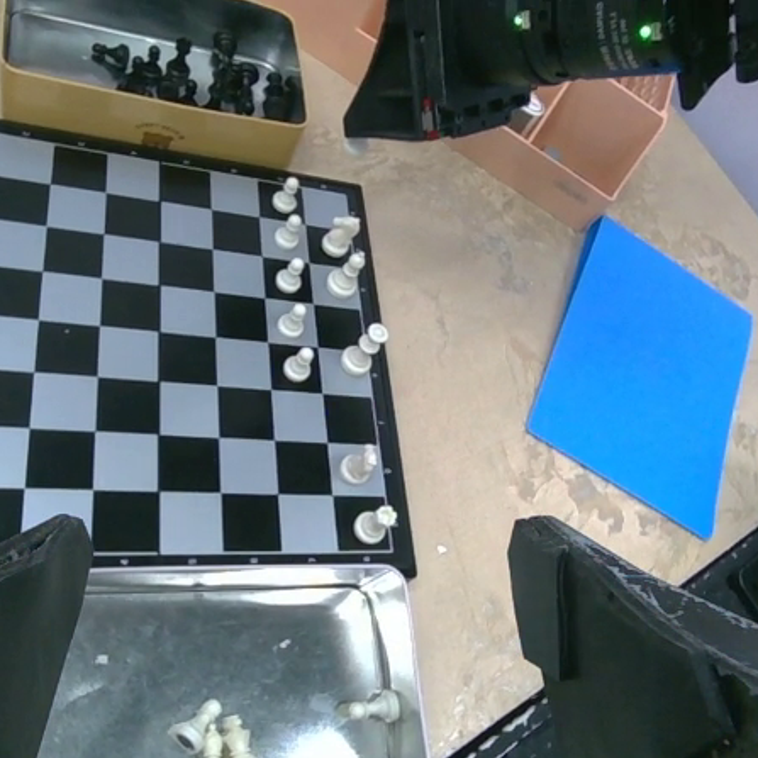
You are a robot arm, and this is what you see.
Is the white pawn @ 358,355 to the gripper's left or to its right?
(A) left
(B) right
(B)
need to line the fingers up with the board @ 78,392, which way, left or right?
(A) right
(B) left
(B)
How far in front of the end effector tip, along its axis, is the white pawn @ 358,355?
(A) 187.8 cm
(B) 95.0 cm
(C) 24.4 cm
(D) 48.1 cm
(C)
